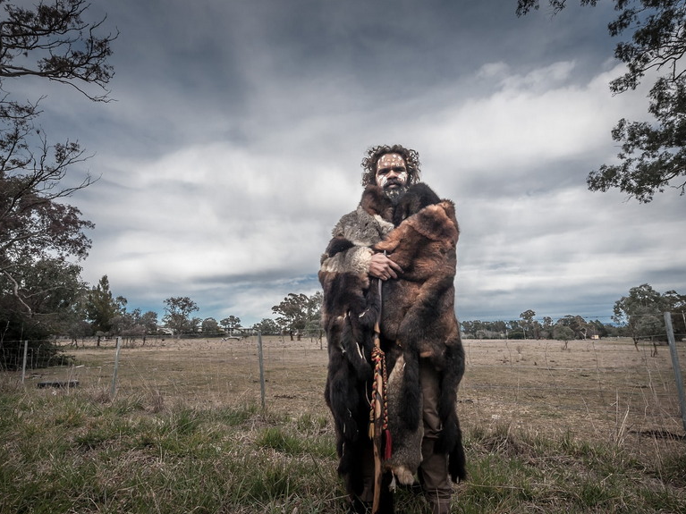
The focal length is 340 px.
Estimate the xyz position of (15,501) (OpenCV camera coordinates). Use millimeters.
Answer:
(-2028, 1521, 2130)

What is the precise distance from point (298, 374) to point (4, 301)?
40.6 feet

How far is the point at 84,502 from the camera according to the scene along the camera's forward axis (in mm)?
2248

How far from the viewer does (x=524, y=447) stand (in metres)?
3.89

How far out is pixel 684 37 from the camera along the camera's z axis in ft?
25.1

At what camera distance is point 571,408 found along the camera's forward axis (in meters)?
7.64

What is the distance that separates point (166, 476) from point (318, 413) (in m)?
3.53

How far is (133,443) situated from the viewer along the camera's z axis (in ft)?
11.6

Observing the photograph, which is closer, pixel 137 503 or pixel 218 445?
pixel 137 503

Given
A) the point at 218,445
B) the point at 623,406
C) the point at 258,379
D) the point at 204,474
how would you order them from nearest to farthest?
the point at 204,474 → the point at 218,445 → the point at 623,406 → the point at 258,379

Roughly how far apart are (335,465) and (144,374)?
43.2 feet

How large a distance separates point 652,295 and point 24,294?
67.0 m

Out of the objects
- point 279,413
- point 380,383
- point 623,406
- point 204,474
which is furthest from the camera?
point 623,406

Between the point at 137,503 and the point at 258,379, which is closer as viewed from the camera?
the point at 137,503

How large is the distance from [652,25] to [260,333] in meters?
11.2

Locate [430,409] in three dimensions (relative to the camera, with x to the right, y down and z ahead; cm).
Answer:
(54, 93, 205)

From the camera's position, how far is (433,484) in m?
2.01

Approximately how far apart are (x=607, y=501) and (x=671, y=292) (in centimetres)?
4526

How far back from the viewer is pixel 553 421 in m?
6.42

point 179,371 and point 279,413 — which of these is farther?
point 179,371

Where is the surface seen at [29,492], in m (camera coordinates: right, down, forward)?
(-2.08, 1.57, 2.28)

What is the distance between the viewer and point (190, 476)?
2.64 metres

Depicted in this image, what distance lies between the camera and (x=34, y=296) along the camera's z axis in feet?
53.7
